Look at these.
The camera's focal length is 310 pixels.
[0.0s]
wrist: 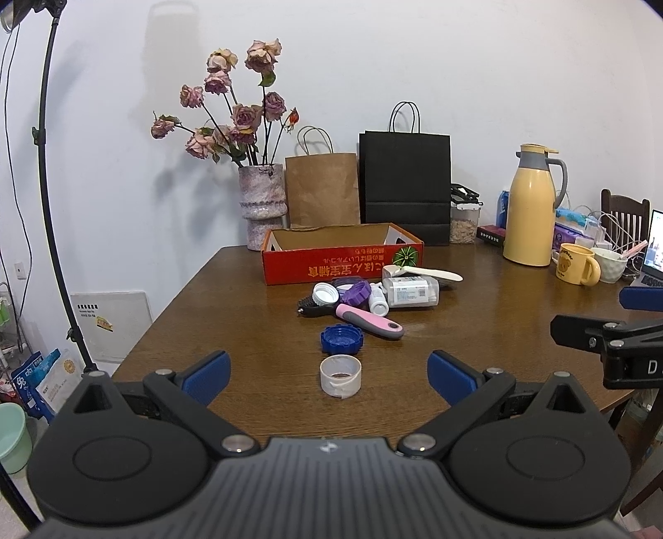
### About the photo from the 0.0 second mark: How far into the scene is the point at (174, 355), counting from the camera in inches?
14.8 inches

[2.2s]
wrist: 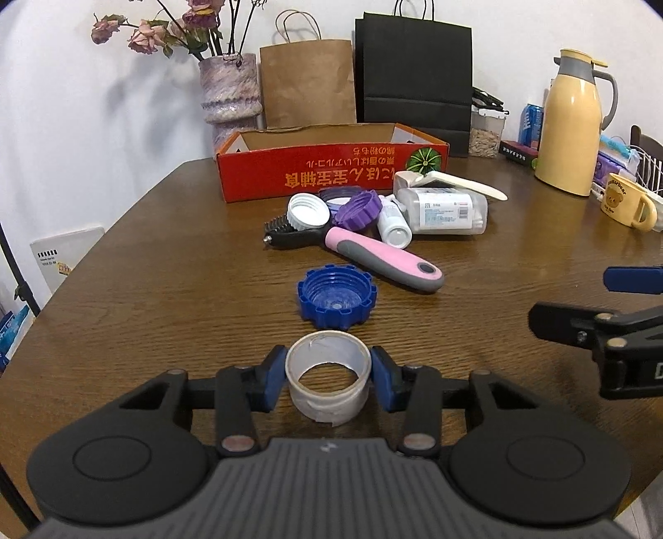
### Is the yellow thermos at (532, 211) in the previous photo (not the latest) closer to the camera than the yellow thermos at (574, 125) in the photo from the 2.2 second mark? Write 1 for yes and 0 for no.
0

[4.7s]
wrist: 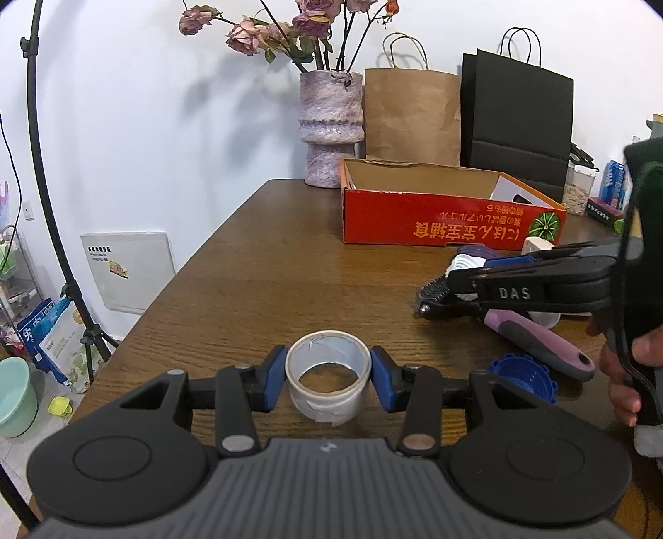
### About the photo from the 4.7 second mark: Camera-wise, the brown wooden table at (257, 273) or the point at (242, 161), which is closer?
The brown wooden table at (257, 273)

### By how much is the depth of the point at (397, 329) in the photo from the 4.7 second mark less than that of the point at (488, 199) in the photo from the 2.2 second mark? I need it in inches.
3.9 inches

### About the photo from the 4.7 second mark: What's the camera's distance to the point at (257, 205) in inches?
20.4 inches

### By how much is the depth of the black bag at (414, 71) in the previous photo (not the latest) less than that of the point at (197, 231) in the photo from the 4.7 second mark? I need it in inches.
11.1 inches

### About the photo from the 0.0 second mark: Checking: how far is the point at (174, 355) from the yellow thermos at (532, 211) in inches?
31.7 inches

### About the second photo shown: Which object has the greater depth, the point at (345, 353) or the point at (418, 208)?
The point at (418, 208)

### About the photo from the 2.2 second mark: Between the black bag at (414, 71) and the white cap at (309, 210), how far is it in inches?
19.2 inches

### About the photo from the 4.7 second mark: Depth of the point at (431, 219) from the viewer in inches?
14.0 inches

